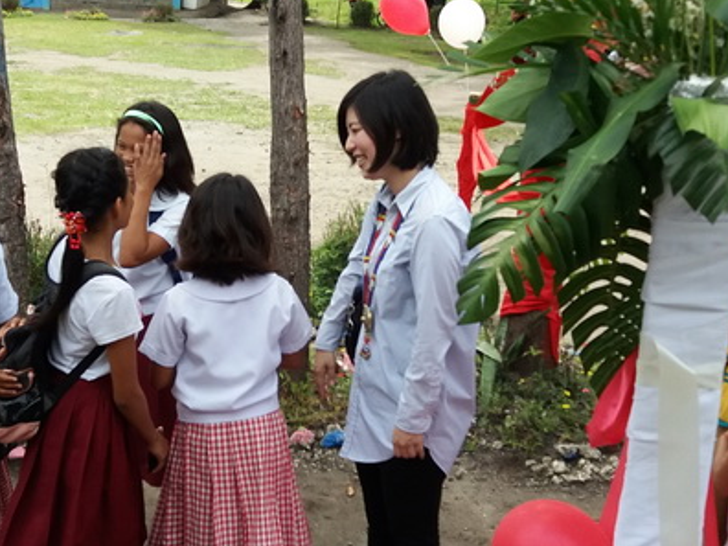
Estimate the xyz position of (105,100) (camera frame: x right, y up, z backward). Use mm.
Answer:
(-3344, 2238, -14981)

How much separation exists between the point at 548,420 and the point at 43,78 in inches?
524

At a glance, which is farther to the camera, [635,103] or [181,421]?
[181,421]

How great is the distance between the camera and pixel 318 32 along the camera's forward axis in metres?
27.4

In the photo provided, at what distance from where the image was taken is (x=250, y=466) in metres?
3.20

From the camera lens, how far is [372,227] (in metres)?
3.31

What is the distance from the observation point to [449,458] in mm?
3214

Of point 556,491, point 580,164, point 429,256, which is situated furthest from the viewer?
point 556,491

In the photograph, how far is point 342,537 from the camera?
4.38 m

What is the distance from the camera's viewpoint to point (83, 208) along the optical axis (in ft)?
9.61

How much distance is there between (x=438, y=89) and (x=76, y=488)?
652 inches

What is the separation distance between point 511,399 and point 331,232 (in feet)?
8.42

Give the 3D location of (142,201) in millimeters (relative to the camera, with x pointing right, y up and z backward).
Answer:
(-671, 217, -3511)

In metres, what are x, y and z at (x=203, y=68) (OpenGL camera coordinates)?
(-2.63, 3.33, -19.04)

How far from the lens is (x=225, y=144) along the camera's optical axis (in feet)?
40.4

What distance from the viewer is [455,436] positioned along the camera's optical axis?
3.20 metres

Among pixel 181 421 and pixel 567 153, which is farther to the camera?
pixel 181 421

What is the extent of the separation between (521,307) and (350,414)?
1.12m

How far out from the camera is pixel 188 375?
3181 millimetres

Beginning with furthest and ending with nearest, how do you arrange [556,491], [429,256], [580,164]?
[556,491], [429,256], [580,164]

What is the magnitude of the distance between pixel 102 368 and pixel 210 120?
11064 mm

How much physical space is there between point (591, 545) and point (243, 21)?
27.7 metres

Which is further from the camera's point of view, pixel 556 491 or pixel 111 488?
pixel 556 491
